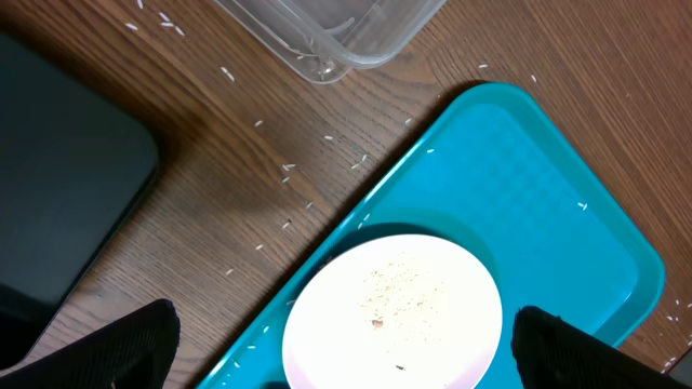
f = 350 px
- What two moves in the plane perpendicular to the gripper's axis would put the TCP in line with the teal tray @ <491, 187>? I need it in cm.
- Right by 12 cm; down by 5 cm
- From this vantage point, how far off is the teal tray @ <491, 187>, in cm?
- Approximately 29 cm
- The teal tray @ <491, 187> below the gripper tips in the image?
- No
